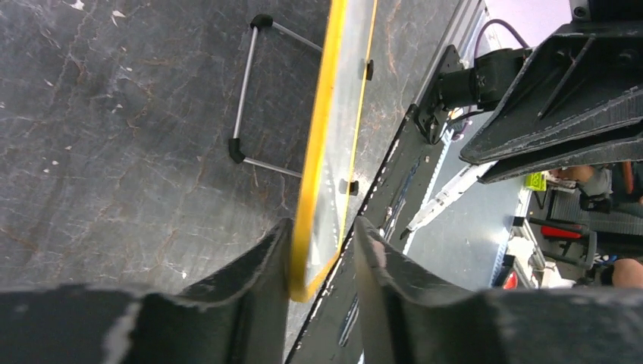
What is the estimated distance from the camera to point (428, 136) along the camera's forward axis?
55.4 cm

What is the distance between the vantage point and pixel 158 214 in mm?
278

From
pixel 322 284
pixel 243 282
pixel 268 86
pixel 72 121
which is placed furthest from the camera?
pixel 322 284

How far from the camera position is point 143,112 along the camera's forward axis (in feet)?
0.885

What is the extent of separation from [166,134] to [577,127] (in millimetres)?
286

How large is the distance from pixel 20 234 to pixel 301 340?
0.932 feet

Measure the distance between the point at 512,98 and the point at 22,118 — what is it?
31.0 cm

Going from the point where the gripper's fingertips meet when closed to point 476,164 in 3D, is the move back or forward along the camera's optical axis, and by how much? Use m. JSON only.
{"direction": "forward", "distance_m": 0.025}

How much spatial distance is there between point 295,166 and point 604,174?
3816 millimetres

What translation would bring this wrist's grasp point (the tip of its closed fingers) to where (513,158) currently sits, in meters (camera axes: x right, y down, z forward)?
(0.099, -0.032, 0.021)

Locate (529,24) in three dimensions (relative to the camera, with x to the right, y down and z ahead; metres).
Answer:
(0.454, -0.355, 0.728)

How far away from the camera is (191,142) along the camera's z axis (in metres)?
0.296

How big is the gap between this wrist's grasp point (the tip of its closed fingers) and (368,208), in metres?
0.320

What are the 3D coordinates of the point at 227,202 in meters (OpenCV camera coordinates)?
(-0.097, 0.019, 0.320)

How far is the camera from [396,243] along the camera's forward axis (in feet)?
1.644

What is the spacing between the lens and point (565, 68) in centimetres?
17.4

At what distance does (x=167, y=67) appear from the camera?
282mm

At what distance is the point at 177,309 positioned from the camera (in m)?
0.037

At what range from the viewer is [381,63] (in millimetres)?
480

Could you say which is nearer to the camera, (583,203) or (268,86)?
(268,86)

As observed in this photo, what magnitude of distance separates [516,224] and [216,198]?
2.665 ft

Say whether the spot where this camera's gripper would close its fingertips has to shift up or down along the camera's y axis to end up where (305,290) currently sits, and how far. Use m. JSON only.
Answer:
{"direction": "down", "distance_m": 0.022}

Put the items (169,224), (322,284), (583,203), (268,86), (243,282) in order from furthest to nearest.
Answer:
(583,203), (322,284), (268,86), (169,224), (243,282)

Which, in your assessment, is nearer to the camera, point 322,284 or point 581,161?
point 581,161

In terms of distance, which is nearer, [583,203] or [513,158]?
[513,158]

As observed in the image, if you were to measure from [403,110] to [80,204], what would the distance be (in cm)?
43.0

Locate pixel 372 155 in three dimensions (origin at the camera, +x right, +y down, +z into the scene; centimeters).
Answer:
(6.5, -3.9, 46.7)
